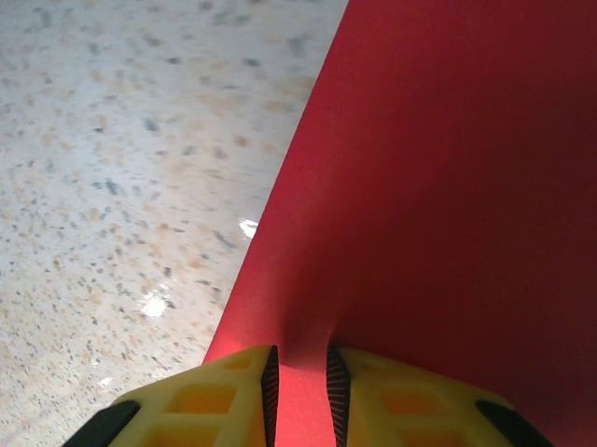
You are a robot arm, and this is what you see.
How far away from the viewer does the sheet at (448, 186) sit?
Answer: 65 millimetres
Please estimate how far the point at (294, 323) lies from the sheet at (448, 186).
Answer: 49 millimetres
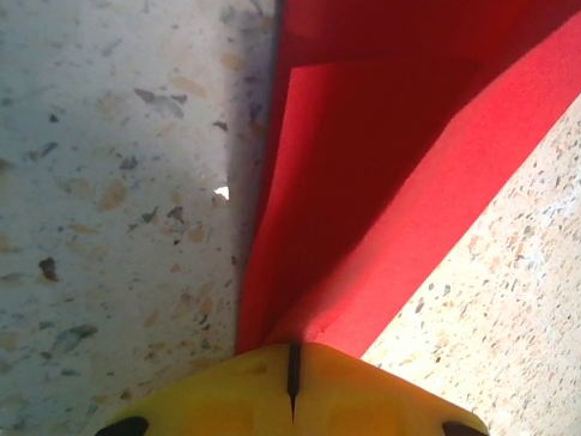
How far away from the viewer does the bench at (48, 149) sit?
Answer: 54 millimetres
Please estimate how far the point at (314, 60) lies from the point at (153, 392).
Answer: 59 millimetres
